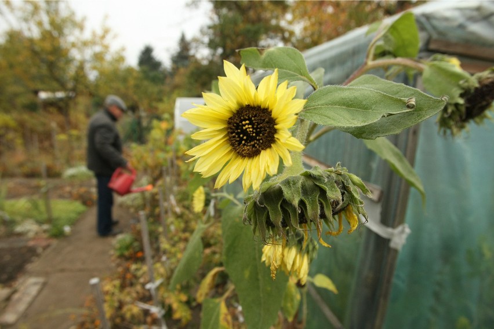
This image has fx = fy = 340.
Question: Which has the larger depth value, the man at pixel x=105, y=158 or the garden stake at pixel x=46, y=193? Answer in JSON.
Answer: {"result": "garden stake"}

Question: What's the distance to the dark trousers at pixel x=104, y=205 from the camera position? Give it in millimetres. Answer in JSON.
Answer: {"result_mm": 4207}

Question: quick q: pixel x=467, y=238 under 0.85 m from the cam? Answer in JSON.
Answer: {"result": false}

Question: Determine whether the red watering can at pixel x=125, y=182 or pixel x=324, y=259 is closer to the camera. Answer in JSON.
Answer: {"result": "pixel x=324, y=259"}

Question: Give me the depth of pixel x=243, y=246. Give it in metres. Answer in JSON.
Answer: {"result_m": 1.237}

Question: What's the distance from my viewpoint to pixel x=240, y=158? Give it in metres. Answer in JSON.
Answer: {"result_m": 1.063}

